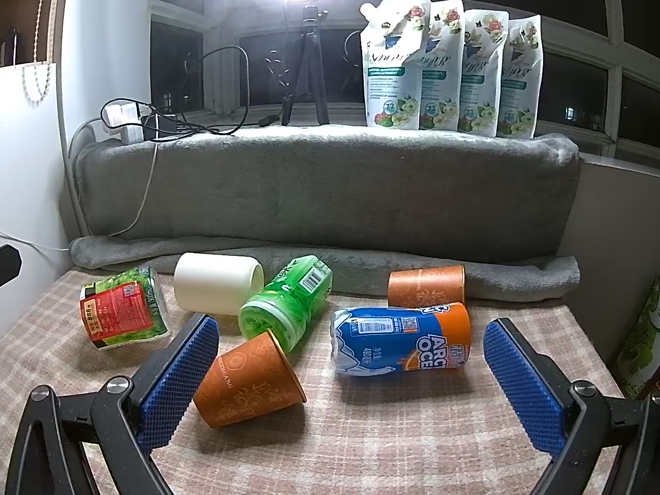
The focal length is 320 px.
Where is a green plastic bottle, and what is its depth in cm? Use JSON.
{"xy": [296, 294], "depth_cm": 31.9}
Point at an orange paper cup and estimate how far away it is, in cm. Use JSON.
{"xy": [247, 383], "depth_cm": 21.3}
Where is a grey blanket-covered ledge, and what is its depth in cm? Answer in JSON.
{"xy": [377, 202], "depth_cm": 40.5}
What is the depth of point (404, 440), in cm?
21.5
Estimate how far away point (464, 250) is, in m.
0.417
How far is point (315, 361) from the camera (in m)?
0.305
